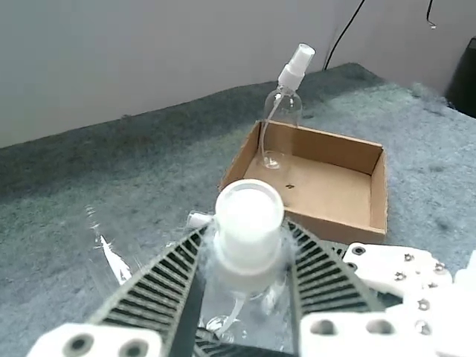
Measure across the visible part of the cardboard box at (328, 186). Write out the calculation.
Actual size: about 15.7 cm
Endpoints: (231, 165), (387, 199)
Size in pixels = sqrt((387 - 231)^2 + (199 - 165)^2) = 160 px
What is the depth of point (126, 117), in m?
0.478
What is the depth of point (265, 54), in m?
0.567
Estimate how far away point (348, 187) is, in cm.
38.5
